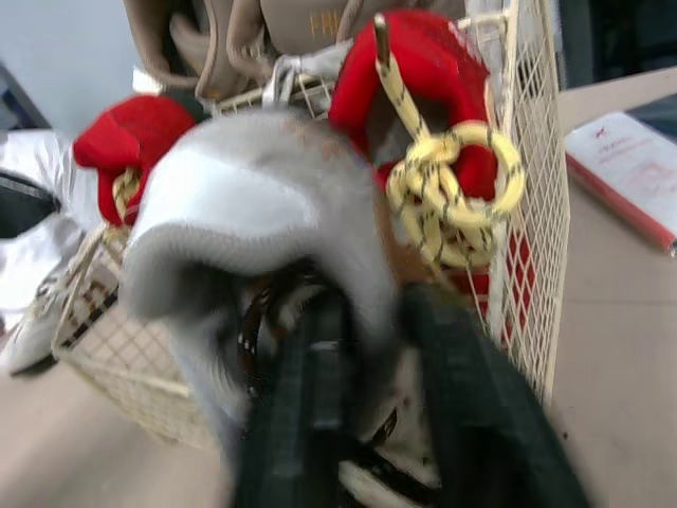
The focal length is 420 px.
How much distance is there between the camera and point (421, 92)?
0.12 metres

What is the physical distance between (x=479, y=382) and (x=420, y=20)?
4.29 inches

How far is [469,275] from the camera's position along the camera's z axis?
117mm

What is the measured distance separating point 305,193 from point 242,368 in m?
0.04

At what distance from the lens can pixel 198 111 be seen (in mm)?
223

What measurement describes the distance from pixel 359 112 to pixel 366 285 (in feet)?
0.22

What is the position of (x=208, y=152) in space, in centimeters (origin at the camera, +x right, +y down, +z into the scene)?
(-2.5, -2.1, 8.2)

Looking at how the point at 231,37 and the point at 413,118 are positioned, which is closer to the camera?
the point at 413,118

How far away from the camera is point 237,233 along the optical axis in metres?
0.07

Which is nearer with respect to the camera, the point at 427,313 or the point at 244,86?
the point at 427,313

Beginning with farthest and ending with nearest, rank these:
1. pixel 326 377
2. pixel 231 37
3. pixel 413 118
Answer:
pixel 231 37 → pixel 413 118 → pixel 326 377

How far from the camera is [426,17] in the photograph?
0.13 metres

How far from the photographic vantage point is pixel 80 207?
0.84m

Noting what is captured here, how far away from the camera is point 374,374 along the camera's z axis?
92 millimetres

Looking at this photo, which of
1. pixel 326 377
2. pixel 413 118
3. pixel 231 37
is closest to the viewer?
pixel 326 377

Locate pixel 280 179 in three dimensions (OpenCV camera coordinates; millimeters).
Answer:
(-10, -15, 79)

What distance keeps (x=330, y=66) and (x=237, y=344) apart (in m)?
0.14

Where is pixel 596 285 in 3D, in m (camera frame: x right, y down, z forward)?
(0.164, 0.016, 0.256)

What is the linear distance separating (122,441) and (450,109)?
0.32 metres

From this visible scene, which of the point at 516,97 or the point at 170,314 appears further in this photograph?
the point at 516,97

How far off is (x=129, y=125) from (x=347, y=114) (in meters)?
0.13

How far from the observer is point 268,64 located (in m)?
0.20

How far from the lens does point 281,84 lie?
0.653 feet
